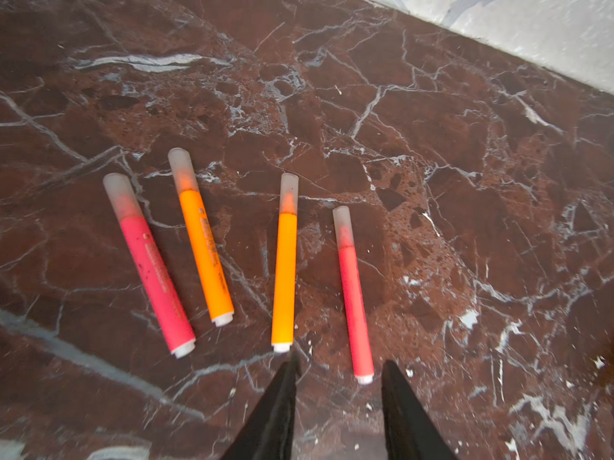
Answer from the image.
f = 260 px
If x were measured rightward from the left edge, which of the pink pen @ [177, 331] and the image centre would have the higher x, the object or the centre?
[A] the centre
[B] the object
A
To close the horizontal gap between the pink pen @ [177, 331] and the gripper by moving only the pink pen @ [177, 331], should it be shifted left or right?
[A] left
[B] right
B
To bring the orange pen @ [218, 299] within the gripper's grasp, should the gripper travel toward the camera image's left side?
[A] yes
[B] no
A
